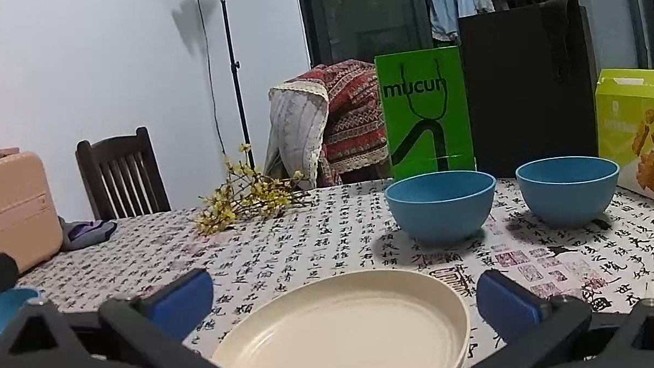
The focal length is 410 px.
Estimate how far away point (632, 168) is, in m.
0.54
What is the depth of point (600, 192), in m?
0.44
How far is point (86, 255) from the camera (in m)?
0.72
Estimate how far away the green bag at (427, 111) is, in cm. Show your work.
Actual size: about 17.6 cm
Endpoints: (383, 118), (467, 106)
Size in pixels = sqrt((467 - 383)^2 + (118 - 106)^2) = 85 px
Depth = focal length * actual size / size in pixels = 410 * 17.6 / 85 = 84.9 cm
